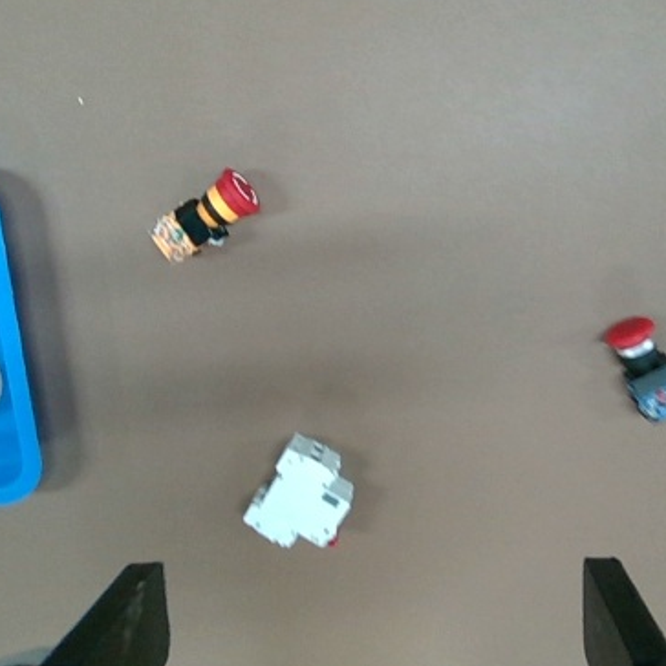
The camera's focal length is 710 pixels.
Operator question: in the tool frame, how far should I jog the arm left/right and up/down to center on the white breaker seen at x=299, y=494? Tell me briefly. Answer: Move the gripper 8.2cm to the left and 12.6cm down.
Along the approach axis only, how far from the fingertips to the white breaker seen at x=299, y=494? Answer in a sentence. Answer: Projected onto the approach axis, the distance from the fingertips to the white breaker seen at x=299, y=494 comes to 38.1cm.
